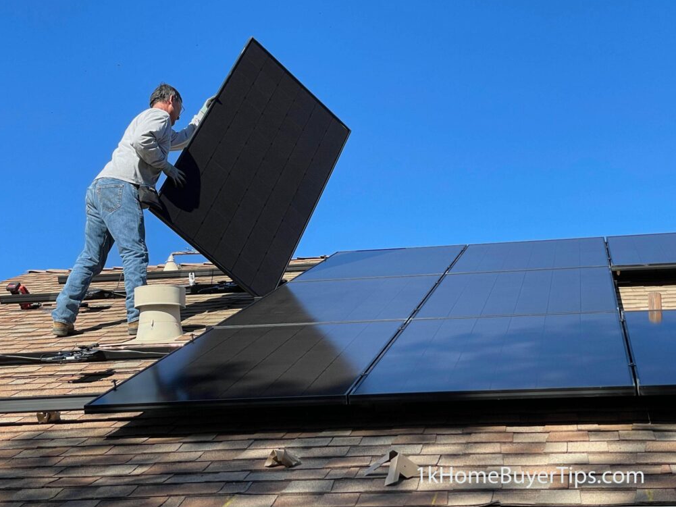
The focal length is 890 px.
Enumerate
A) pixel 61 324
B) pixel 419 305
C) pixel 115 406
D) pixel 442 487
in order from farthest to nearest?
1. pixel 61 324
2. pixel 419 305
3. pixel 115 406
4. pixel 442 487

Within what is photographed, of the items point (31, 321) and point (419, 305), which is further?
point (31, 321)

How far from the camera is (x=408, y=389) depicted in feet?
15.0

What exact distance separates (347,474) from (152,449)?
1215mm

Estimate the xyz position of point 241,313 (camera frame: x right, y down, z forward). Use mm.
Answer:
(-753, 469, 6970)

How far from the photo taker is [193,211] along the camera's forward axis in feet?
25.3

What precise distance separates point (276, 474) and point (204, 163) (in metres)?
4.24

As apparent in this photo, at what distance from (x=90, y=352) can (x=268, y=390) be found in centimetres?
244

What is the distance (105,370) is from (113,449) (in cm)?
169

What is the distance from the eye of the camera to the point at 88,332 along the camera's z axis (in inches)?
331

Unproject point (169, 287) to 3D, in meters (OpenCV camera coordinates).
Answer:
(-1.38, 0.28, 7.29)

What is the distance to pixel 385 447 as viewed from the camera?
447 centimetres

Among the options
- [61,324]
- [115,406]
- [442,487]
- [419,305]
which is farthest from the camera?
[61,324]

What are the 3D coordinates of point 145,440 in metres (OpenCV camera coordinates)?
(-1.07, 1.04, 4.98)

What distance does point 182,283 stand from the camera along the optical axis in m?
11.3

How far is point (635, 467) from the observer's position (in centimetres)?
389

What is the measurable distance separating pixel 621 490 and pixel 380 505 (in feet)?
3.25

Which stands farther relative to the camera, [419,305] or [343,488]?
[419,305]

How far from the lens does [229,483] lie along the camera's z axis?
13.9 ft

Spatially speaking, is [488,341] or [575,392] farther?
[488,341]

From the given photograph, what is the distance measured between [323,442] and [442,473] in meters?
0.84

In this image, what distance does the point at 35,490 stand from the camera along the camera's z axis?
440 cm

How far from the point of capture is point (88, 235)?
8303 mm
